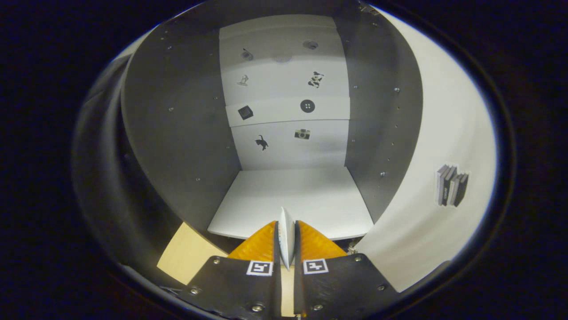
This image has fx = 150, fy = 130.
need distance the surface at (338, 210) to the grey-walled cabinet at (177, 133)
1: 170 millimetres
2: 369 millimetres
2: 369 millimetres
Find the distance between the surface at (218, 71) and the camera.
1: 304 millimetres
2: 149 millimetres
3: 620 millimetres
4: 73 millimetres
1: 304 millimetres
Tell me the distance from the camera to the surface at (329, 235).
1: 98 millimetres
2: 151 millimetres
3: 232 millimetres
3: 232 millimetres
